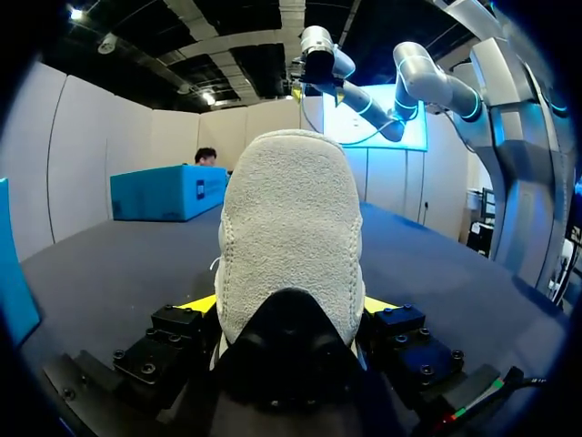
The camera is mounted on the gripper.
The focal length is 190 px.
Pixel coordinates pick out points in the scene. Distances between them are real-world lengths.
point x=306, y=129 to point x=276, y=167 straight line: 228.8 cm
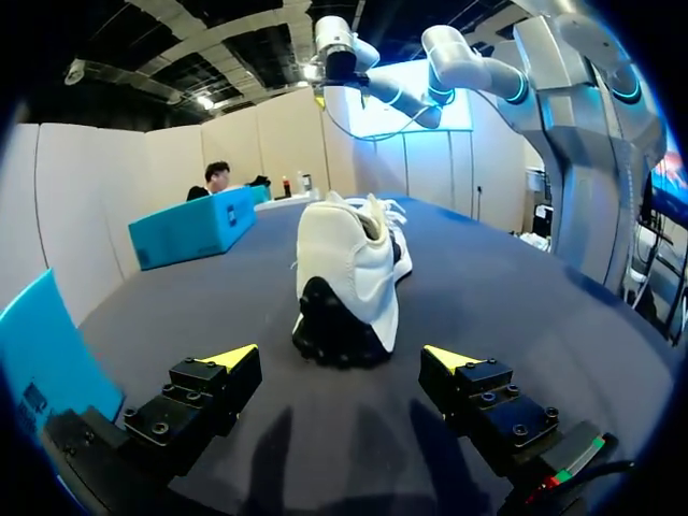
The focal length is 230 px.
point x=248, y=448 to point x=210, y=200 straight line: 48.4 cm
